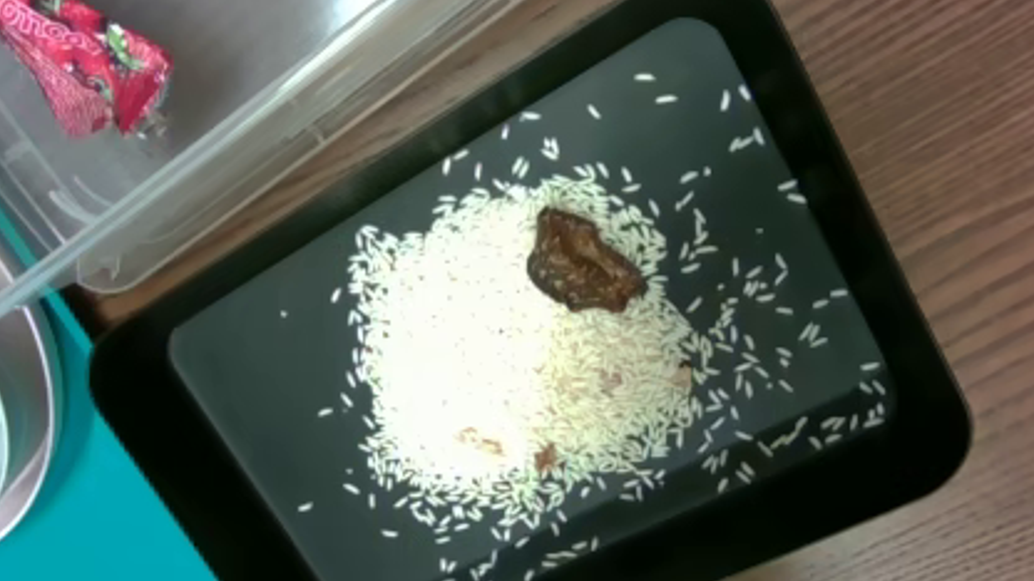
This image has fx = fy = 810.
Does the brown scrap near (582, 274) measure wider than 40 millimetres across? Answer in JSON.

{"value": false}

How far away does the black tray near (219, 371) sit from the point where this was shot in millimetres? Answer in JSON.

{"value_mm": 336}

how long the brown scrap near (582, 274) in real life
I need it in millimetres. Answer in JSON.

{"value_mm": 41}

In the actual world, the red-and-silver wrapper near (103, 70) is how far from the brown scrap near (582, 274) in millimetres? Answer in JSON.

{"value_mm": 168}

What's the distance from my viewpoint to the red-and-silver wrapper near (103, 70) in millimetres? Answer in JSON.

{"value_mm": 256}

